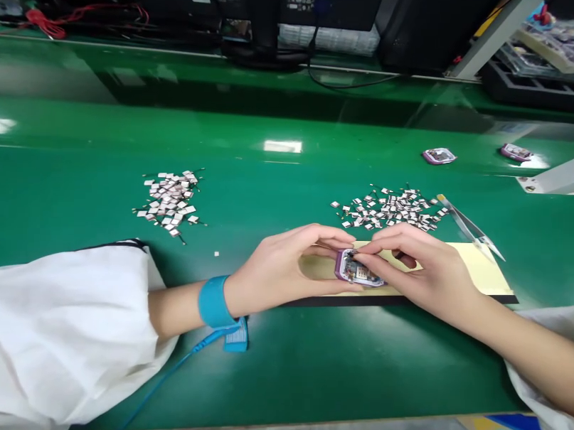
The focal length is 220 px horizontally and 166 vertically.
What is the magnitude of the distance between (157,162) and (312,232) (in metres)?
0.714

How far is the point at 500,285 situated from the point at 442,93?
0.613 m

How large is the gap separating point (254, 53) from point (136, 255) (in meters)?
0.606

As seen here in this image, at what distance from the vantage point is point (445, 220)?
273 millimetres

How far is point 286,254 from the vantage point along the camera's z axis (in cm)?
16.7

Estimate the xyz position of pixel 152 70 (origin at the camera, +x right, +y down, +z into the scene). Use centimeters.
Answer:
(-35.0, -50.2, 57.5)

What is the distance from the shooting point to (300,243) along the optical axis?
0.556 ft

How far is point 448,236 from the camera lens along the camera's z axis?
10.37 inches

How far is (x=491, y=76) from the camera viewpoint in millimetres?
436

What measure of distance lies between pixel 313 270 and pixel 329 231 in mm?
89

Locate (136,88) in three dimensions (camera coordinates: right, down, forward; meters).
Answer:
(-0.413, -0.465, 0.617)

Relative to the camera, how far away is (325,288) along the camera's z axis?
0.179 metres

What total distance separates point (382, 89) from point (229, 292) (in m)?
0.597

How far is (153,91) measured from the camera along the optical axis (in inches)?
24.49

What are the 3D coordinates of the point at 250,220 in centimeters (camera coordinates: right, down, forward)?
(-4.1, 0.8, 26.5)

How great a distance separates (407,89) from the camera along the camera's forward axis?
0.501 metres

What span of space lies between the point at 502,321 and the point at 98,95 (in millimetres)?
1006

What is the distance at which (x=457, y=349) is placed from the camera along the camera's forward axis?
0.202 metres
